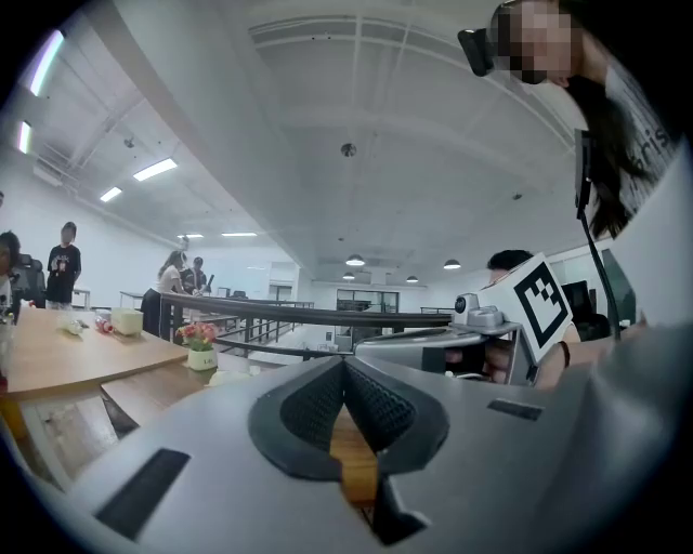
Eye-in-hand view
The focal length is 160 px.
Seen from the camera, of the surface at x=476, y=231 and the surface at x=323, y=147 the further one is the surface at x=476, y=231.
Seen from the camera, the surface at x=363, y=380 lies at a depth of 0.09 m.
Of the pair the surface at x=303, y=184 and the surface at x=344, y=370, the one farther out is the surface at x=303, y=184.
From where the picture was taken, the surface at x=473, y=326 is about 0.12 m away.
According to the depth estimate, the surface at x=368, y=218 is 4.05 m from the camera.
